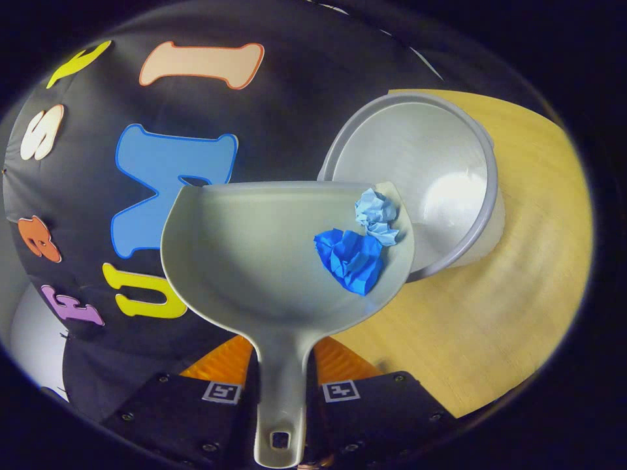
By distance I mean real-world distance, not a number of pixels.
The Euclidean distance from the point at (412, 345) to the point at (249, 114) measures 26 in.
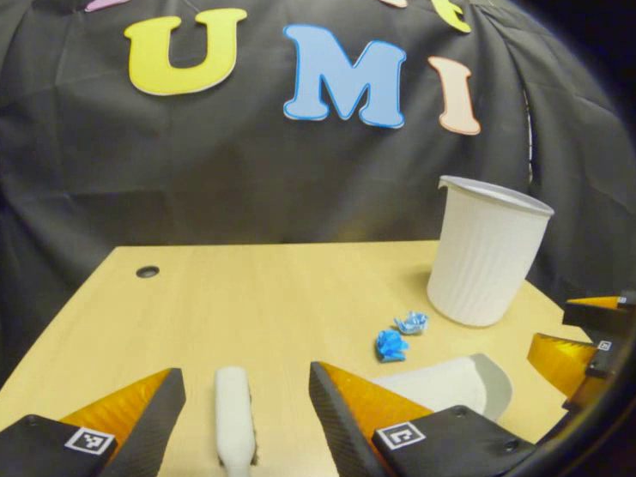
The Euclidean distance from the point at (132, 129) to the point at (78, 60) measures 12 in.
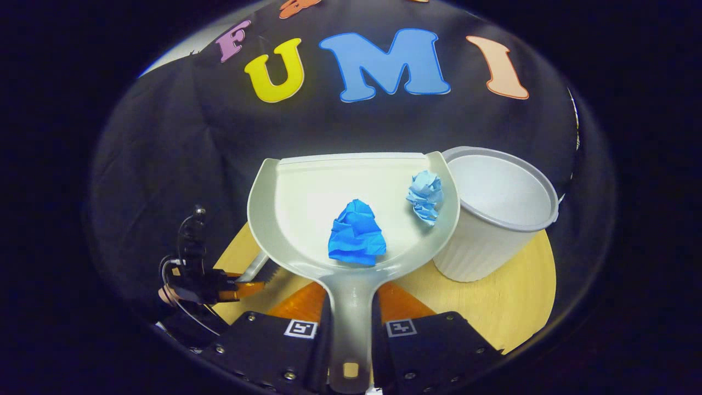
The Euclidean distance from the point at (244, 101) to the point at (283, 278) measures 28 in.
